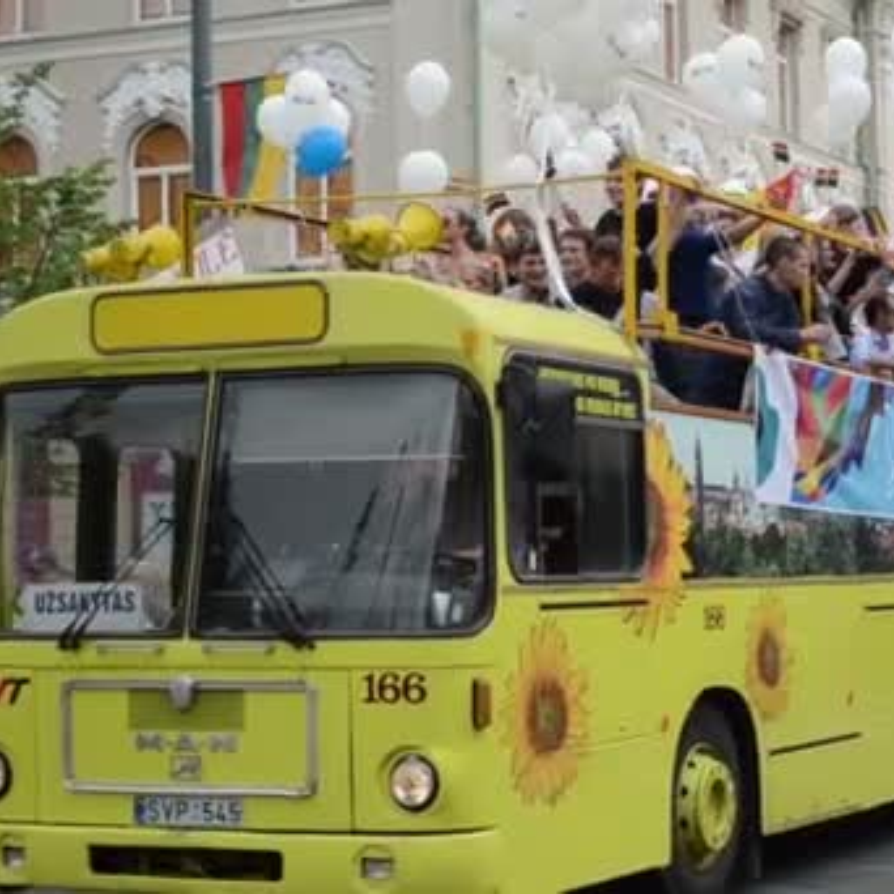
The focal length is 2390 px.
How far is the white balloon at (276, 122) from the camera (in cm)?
1376.6
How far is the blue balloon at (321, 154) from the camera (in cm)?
1306.2
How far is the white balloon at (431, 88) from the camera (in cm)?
1396.9
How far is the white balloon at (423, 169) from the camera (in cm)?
1352.3
